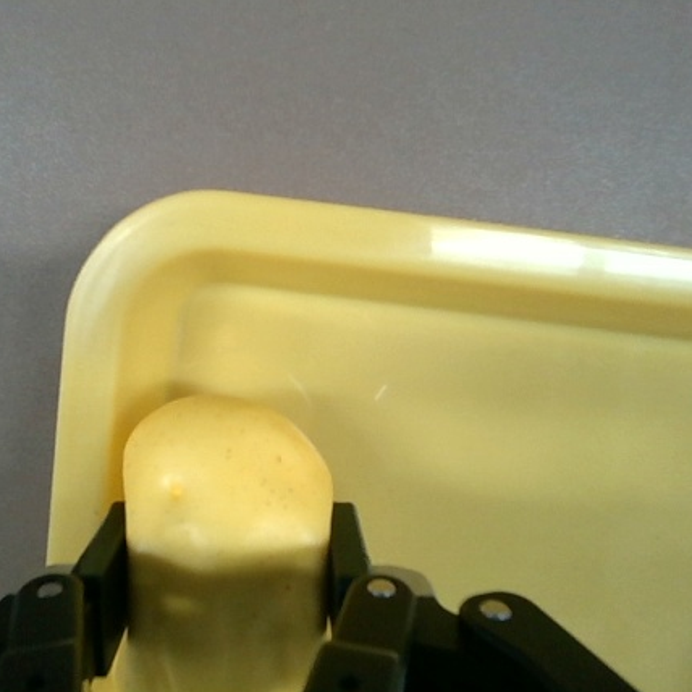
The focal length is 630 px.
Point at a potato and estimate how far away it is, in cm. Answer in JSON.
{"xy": [230, 500], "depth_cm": 12.9}
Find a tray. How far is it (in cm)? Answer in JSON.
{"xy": [101, 320], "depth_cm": 16.7}
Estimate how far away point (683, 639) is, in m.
0.190
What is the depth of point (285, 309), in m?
0.184
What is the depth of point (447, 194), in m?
0.180
